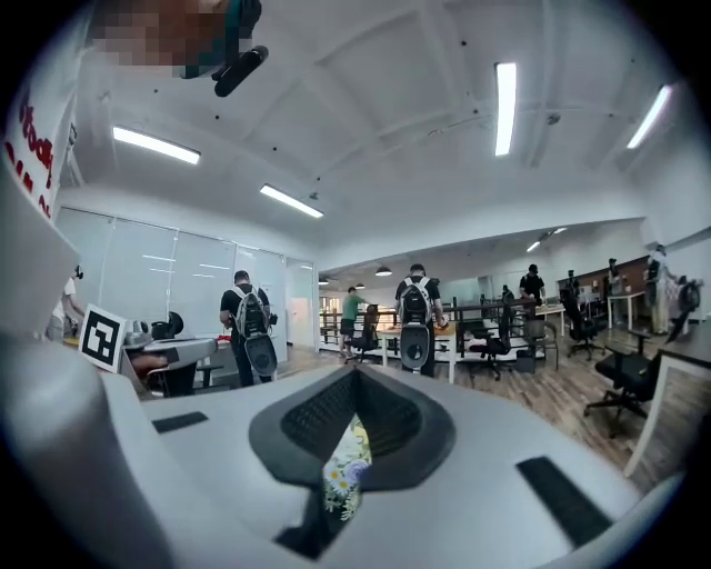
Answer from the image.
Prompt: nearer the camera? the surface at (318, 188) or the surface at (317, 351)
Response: the surface at (318, 188)

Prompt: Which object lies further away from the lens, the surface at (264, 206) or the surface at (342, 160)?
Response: the surface at (264, 206)

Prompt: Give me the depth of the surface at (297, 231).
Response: roughly 4.07 m

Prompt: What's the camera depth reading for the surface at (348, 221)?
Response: roughly 4.17 m

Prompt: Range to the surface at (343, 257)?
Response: roughly 4.12 m

